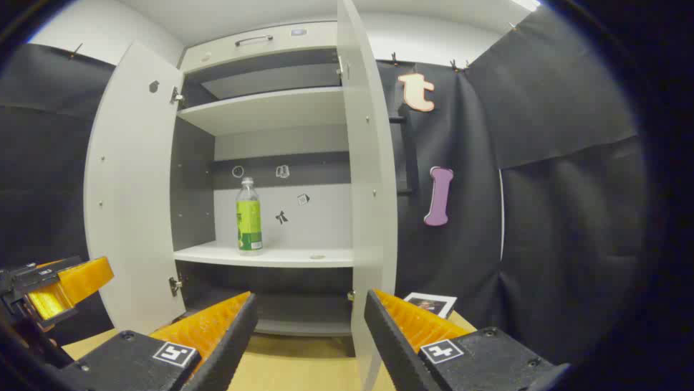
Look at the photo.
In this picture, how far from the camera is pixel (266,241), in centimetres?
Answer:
75.1
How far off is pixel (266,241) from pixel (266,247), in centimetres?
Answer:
7.6
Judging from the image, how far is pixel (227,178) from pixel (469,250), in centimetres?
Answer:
115.8
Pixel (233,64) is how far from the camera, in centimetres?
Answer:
52.5
